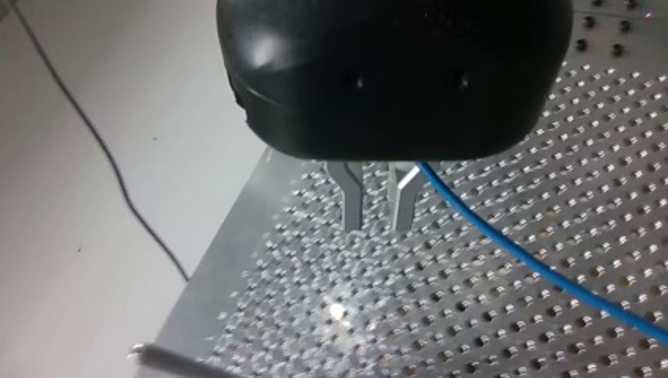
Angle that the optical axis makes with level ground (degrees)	56
